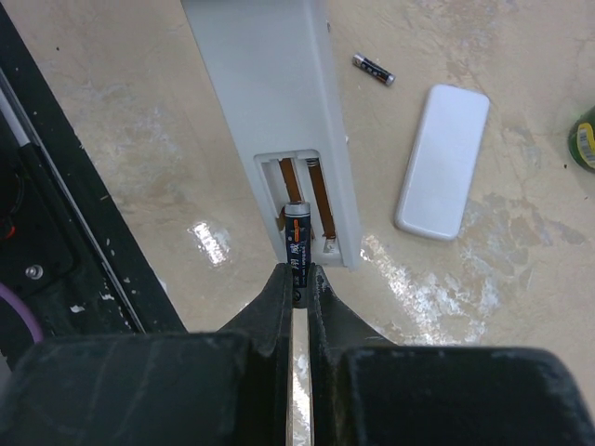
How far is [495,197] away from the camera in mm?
322

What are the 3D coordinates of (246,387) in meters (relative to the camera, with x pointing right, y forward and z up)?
(-0.007, 0.043, -0.019)

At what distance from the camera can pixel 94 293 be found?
32.7cm

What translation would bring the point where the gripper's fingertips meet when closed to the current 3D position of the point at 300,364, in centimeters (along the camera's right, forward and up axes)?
(-0.2, 16.6, -10.0)

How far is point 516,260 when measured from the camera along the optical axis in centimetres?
31.5

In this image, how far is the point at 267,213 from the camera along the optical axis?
0.142 meters

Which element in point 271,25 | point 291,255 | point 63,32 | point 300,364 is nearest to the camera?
point 271,25

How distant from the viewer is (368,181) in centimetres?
32.9

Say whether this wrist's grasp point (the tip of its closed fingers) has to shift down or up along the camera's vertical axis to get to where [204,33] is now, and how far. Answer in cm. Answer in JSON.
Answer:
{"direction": "up", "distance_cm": 7.1}

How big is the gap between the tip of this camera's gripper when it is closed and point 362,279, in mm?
180

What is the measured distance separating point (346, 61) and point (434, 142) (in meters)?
0.114

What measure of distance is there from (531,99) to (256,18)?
0.328 metres

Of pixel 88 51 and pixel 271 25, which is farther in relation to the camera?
pixel 88 51

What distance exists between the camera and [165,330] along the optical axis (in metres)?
0.326

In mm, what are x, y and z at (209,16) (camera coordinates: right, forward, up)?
(-25, 96, 56)

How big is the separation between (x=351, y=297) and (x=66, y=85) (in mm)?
342

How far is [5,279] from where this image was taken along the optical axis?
32.3 cm

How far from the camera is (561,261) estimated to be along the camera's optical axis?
0.313m

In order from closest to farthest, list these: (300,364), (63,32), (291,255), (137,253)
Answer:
(291,255) → (300,364) → (137,253) → (63,32)

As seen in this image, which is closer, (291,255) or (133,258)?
(291,255)

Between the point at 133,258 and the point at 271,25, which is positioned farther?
the point at 133,258

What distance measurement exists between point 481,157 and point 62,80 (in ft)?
1.329

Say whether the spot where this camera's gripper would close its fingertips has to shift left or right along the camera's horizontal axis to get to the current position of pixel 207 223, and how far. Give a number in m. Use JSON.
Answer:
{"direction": "left", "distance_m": 0.087}

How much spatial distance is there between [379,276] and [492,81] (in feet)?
0.681

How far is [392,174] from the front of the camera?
1.077ft

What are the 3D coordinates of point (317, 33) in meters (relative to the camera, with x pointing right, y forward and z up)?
(0.003, 0.097, 0.052)
